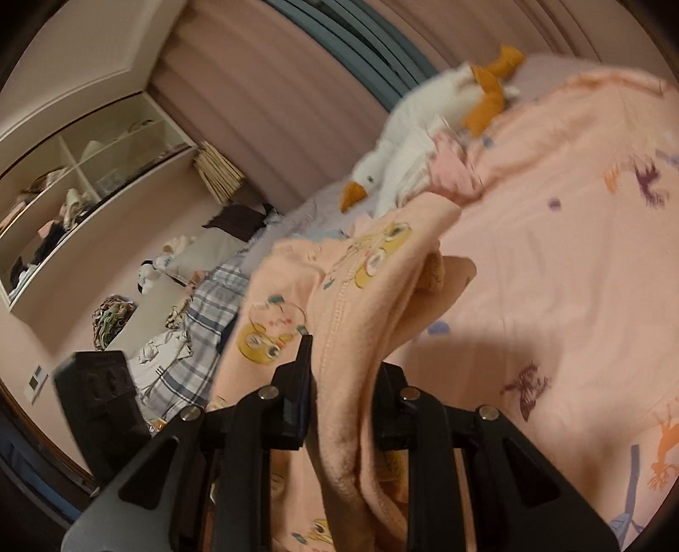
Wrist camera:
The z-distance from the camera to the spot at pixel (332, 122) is 48.8in.
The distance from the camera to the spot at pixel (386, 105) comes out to 42.2in.
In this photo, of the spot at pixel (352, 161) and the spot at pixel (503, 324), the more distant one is the spot at pixel (352, 161).
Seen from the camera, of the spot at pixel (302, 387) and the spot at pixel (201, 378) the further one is the spot at pixel (201, 378).
